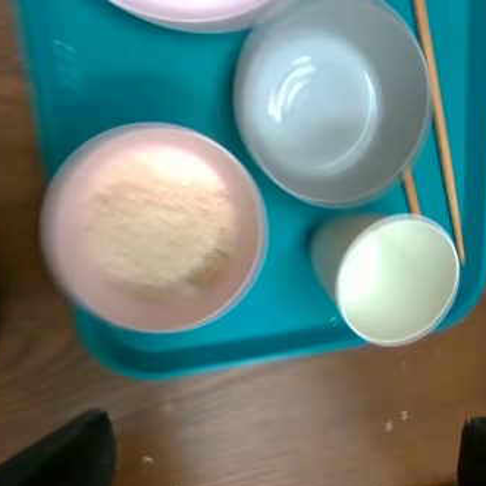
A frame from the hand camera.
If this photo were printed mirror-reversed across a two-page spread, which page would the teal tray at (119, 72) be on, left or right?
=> right
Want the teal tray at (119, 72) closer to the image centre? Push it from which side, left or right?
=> left
